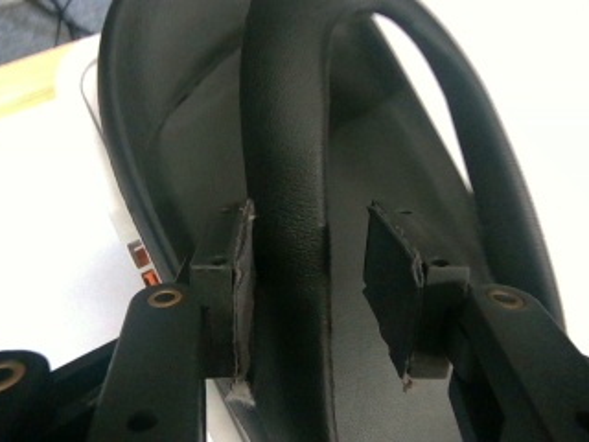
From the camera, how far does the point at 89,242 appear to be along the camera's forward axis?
12.06 inches

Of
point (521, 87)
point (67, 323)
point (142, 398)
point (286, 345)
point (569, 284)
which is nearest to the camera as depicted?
point (142, 398)

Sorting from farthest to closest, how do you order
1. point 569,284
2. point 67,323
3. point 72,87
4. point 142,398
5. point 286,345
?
1. point 569,284
2. point 67,323
3. point 72,87
4. point 286,345
5. point 142,398

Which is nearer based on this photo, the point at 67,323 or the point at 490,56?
the point at 67,323

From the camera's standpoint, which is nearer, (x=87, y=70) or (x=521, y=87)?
(x=87, y=70)

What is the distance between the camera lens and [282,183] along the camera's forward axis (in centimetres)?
9.5

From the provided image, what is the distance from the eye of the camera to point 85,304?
29.8cm

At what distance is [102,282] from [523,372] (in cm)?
30.8

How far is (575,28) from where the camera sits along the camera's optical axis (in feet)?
1.37

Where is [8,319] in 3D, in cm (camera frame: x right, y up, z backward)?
(-21.5, -7.4, -28.7)

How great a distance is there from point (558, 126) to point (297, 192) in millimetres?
397

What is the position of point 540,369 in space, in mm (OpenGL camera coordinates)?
(33, -20, -55)

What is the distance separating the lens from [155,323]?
0.06 m

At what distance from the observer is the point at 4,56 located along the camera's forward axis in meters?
1.03

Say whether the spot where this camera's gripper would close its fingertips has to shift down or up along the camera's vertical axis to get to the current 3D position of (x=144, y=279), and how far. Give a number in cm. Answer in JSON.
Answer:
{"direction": "down", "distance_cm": 3.8}

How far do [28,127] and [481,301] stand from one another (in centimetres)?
36.2

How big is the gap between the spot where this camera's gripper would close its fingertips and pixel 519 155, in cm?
34.1

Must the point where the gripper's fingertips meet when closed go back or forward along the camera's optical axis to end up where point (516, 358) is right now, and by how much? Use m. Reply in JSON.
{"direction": "back", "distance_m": 0.057}

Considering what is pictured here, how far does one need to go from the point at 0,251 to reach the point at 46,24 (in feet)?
3.45

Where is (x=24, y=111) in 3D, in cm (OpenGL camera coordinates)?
(-22.4, 9.1, -31.8)

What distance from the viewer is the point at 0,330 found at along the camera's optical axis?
0.935ft

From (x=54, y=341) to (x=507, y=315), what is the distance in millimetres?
319

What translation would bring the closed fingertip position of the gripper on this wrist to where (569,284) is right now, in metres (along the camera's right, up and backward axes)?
(0.237, -0.048, -0.247)

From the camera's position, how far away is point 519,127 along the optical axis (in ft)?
1.26

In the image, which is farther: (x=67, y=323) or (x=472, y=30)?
(x=472, y=30)

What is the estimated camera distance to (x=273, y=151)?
0.10m

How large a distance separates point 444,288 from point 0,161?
0.36 m
